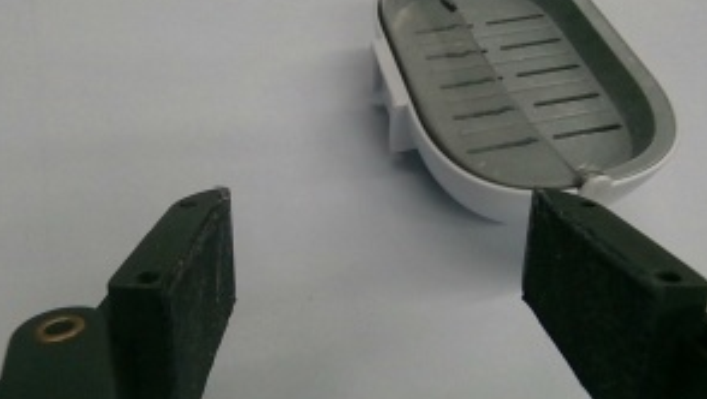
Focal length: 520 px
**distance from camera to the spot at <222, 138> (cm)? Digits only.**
19.6

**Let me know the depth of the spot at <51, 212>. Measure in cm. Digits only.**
16.0

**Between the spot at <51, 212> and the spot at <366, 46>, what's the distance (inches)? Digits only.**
6.2

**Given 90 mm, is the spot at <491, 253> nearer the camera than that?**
nope

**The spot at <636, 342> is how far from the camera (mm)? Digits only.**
75

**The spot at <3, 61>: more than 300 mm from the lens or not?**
nope

